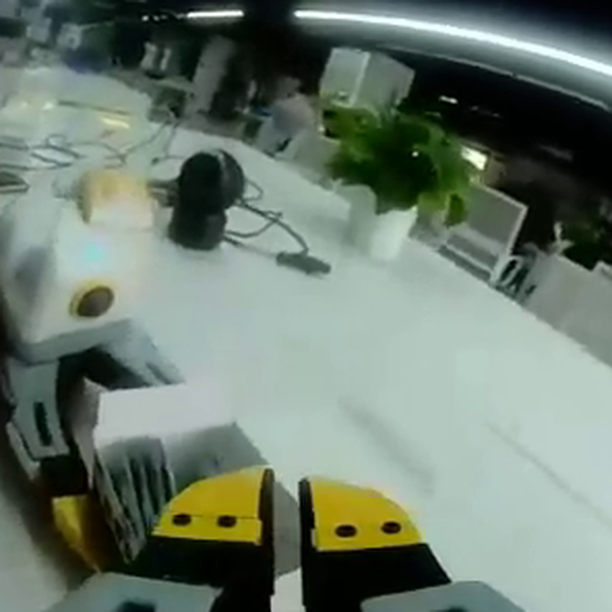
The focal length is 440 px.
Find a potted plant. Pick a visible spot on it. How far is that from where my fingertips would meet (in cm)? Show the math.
Where the fingertips would meet: at (339, 442), depth: about 12.8 cm
Potted plant: at (398, 156), depth: about 81.2 cm
Forward = object depth - fingertip depth = 81.2 - 12.8 = 68.4 cm
Right of the fingertips: about 17.1 cm
Down from the fingertips: about -26.2 cm
Distance = sqrt(forward^2 + right^2 + down^2) = sqrt(68.4^2 + 17.1^2 + (-26.2)^2) = 75.2 cm
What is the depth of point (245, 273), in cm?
59.5
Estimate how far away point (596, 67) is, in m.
2.842
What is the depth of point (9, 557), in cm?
14.5
